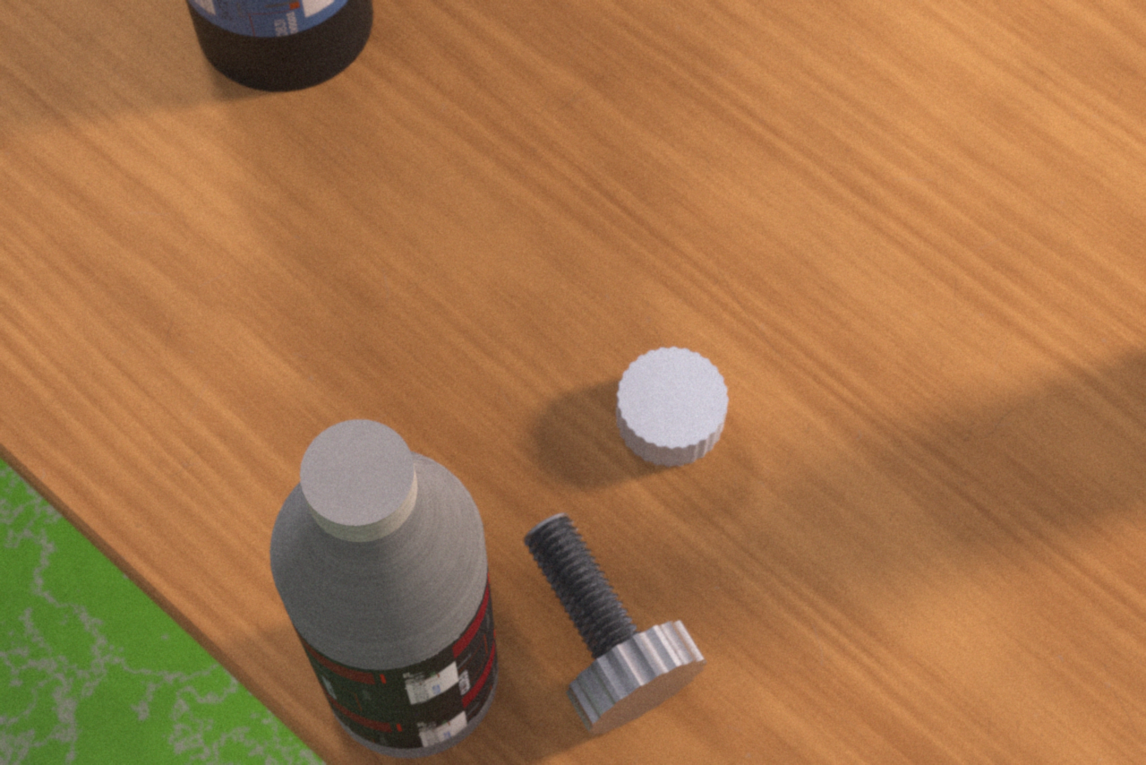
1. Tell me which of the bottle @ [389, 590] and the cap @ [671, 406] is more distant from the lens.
the cap
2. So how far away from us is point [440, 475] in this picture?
0.530 m
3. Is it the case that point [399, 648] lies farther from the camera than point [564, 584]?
no
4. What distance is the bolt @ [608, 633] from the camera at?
0.633 m
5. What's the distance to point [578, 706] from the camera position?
0.628 m
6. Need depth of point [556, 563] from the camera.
0.643 m
